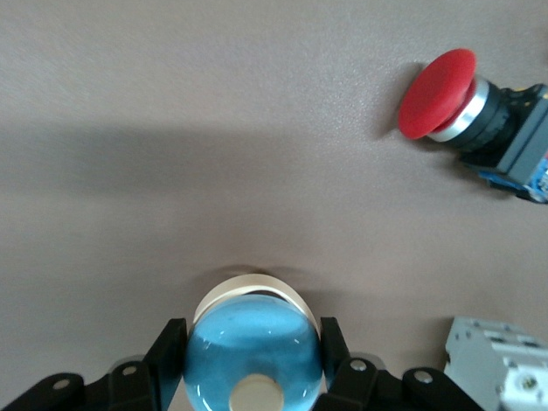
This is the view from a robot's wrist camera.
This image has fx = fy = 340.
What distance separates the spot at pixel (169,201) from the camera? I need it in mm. ~164 mm
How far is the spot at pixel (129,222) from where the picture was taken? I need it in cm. ~16.6 cm
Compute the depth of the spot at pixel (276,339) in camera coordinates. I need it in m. ~0.126 m
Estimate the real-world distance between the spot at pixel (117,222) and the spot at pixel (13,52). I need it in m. ~0.086 m
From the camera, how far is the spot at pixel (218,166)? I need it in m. ~0.161 m
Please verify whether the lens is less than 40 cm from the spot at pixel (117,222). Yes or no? Yes
